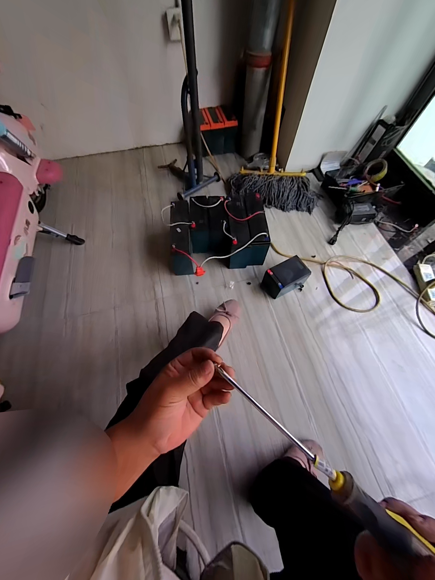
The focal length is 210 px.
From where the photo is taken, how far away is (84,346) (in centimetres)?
78.7

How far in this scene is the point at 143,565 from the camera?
0.185 metres

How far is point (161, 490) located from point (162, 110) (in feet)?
5.190

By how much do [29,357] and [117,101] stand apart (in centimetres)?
130.2

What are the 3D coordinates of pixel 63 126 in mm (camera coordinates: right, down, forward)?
(-793, -840, 1096)

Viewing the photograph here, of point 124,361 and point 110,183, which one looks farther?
point 110,183

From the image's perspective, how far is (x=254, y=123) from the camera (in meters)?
1.107

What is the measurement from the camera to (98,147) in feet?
4.050

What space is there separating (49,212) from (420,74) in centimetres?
176.2

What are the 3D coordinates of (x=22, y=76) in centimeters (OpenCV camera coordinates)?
(-82.7, -90.7, 90.5)

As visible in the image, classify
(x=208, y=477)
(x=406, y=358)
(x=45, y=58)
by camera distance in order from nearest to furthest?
(x=208, y=477) < (x=406, y=358) < (x=45, y=58)

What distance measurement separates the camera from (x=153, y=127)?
1.241m

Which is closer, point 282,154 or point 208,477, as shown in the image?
point 208,477

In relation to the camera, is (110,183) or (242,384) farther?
(110,183)

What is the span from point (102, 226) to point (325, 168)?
122.2 cm

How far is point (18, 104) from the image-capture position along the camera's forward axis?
94.2cm

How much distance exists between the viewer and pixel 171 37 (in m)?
0.922

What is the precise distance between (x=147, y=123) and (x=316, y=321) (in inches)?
54.94

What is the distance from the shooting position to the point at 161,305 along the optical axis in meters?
0.857

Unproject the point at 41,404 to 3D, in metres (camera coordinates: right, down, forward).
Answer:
(-0.572, 0.374, 0.694)

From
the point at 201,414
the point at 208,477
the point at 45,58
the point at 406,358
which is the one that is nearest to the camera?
the point at 201,414

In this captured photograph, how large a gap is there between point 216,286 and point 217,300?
0.220 feet

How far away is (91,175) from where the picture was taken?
1.173 metres
